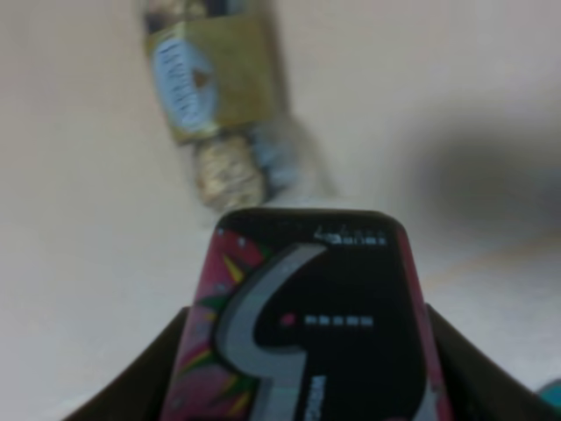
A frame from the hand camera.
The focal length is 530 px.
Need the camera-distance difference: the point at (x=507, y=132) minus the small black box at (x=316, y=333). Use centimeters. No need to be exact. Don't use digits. Fifteen centimetres
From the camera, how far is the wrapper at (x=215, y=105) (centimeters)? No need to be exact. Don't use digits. Twenty-one centimetres
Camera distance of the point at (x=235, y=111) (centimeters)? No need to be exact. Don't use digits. Twenty-one centimetres
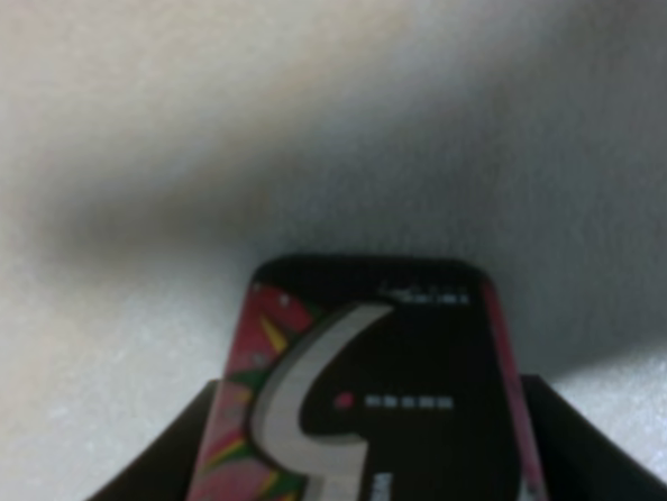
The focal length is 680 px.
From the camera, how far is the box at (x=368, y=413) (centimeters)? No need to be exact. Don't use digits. Nine centimetres
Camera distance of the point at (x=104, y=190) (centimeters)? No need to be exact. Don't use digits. Eleven centimetres
